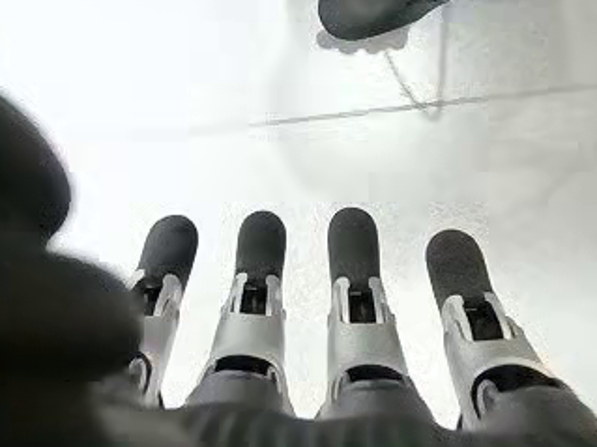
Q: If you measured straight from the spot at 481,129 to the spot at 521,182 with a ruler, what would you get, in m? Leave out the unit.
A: 0.061
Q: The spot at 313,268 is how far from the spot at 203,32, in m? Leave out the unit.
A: 0.260
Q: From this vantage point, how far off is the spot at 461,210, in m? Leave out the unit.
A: 0.545
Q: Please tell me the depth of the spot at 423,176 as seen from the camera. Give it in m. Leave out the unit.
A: 0.543
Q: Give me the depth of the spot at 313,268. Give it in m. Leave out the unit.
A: 0.586
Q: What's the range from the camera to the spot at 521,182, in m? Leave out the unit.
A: 0.529
